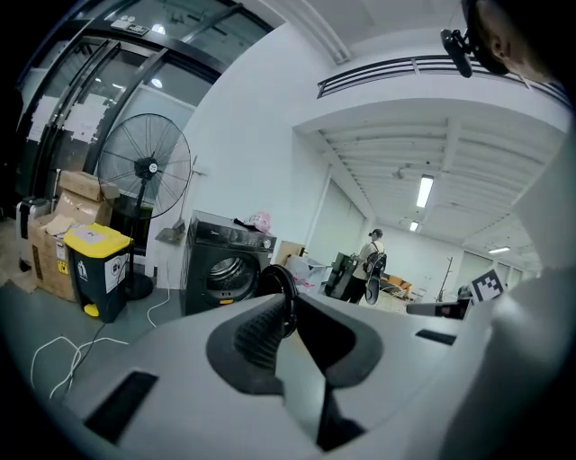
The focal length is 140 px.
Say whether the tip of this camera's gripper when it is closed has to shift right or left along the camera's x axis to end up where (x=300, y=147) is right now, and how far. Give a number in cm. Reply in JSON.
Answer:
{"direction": "right", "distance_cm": 16.3}

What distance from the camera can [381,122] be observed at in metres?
1.297

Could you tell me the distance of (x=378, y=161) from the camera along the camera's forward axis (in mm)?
2104

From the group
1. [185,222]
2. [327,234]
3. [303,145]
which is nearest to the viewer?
[185,222]

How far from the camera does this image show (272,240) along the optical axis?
1.044 m

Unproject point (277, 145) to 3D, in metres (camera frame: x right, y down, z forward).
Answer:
(-0.162, -1.154, 1.691)

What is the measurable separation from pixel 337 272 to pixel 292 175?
7.583ft

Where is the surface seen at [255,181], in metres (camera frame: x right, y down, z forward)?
(-0.428, -0.598, 1.617)

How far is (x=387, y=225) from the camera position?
5210 millimetres

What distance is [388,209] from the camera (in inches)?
162.20

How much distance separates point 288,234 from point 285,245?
19.8 centimetres

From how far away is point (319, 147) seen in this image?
7.222 ft

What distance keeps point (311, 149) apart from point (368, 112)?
120.1cm

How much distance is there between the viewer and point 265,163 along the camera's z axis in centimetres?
163.9

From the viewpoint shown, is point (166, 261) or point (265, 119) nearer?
point (166, 261)

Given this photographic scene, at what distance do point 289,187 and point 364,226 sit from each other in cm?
452.4

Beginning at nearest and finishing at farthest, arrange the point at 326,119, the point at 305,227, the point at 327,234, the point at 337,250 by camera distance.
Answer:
the point at 326,119, the point at 305,227, the point at 327,234, the point at 337,250

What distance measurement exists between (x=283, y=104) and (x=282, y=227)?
1849mm

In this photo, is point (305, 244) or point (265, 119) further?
point (305, 244)

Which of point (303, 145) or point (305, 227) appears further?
point (305, 227)

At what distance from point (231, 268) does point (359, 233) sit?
5129mm

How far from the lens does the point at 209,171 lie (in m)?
1.225

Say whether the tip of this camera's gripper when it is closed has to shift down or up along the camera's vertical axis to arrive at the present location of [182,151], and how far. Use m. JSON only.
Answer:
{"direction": "up", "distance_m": 0.799}

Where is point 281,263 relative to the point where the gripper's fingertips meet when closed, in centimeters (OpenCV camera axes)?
(-14.4, 51.7, 210.9)

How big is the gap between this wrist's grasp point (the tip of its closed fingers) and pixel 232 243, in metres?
0.809

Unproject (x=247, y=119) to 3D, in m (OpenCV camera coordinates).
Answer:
(-0.499, -1.310, 1.302)

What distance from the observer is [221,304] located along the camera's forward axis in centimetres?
87.1
